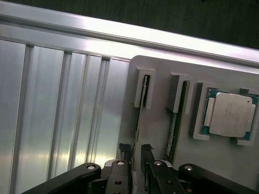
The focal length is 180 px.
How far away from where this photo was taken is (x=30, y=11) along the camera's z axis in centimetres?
17.3

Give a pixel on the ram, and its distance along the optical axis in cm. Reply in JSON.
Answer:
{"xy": [143, 91], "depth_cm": 15.8}

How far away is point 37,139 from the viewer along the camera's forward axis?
189mm

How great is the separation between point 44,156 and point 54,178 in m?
0.120

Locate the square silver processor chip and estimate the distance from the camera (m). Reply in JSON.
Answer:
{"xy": [229, 115], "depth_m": 0.173}

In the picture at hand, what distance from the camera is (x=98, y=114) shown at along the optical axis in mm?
188

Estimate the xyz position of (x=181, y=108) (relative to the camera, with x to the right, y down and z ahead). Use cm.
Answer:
(4.7, 1.1, 16.1)

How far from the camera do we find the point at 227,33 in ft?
3.348

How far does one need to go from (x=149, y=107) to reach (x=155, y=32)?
3.15 inches

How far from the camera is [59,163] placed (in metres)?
0.193

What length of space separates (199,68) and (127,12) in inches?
35.89

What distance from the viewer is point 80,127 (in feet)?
0.621

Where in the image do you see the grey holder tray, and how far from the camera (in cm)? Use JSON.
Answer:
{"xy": [155, 125], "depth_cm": 18.4}

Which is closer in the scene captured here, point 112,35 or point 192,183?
point 192,183

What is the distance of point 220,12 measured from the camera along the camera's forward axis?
1006 mm

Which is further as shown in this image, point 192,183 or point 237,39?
point 237,39

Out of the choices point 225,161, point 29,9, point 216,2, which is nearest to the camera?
point 29,9

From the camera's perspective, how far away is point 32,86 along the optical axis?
0.182 metres

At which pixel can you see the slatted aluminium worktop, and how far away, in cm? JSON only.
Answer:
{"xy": [53, 120], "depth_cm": 18.7}

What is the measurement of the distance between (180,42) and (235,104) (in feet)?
0.270

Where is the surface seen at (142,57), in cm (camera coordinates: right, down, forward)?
(1.3, -4.0, 17.8)
